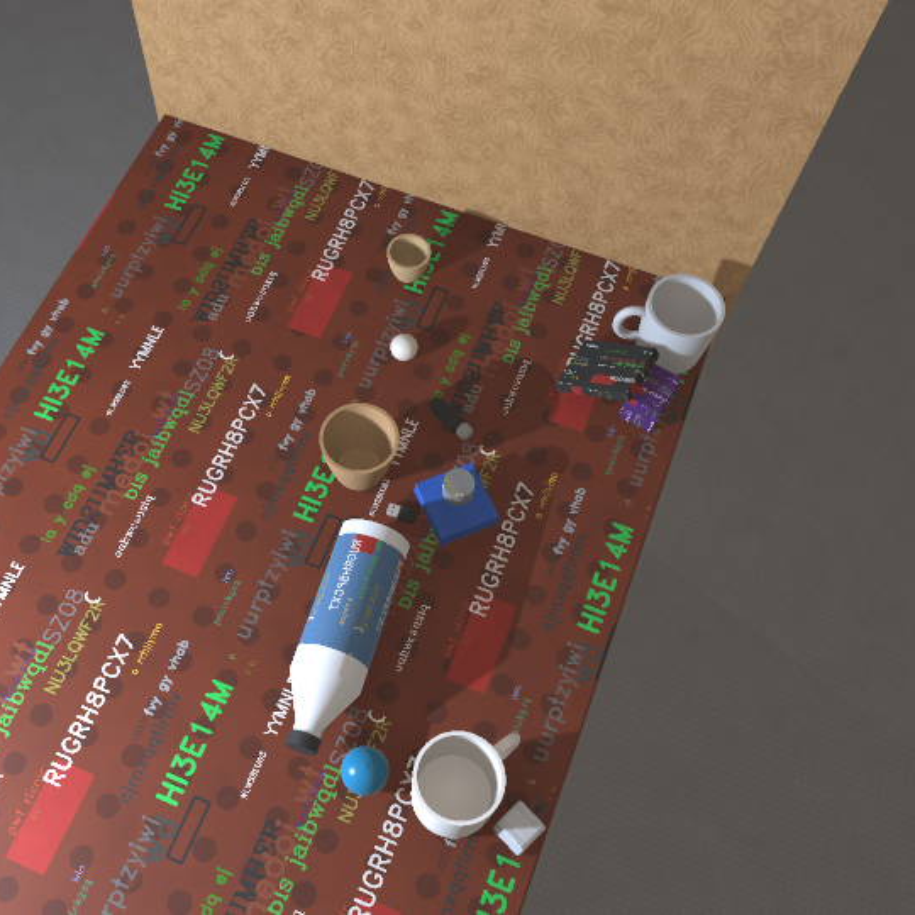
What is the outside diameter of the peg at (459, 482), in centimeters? 3.1 centimetres.
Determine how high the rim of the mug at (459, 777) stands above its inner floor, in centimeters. 7.4 centimetres.
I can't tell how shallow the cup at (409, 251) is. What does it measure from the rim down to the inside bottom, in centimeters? 3.5 centimetres.
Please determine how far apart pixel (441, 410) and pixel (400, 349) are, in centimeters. 8.2 centimetres.
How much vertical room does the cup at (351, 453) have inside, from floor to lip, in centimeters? 6.4 centimetres.
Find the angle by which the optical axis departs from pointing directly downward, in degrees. 27 degrees.
